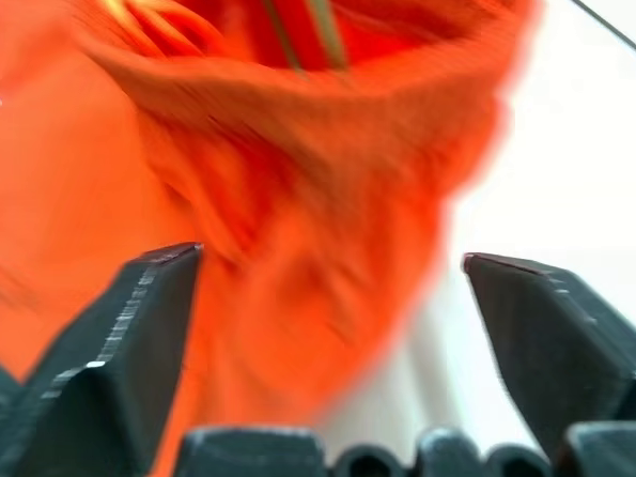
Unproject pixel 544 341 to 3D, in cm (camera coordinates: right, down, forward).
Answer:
(3.9, 1.8, 7.3)

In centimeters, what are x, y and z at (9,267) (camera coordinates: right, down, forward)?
(-12.5, 1.2, 16.6)

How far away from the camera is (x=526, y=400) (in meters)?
0.078

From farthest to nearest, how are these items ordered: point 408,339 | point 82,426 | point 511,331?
point 408,339
point 511,331
point 82,426

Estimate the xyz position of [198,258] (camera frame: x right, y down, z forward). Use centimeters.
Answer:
(-2.7, 0.4, 9.4)

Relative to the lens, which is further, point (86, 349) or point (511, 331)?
point (511, 331)

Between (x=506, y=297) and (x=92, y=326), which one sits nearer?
(x=92, y=326)

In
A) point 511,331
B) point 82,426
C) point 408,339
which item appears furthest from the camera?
point 408,339

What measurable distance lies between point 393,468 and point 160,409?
39mm

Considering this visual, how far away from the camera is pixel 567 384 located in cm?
6.8

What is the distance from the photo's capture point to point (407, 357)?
0.588 feet

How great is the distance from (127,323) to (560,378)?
6.9 centimetres

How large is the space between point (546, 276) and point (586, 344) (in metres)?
0.015

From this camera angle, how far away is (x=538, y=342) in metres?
0.075

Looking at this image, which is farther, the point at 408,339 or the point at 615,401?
the point at 408,339

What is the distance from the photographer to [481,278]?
98 millimetres

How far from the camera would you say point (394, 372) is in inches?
6.92

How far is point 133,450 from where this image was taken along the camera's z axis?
0.209 feet

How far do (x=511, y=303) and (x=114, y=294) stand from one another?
0.240 ft

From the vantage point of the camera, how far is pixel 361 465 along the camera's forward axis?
61mm

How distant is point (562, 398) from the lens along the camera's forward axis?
0.225 ft
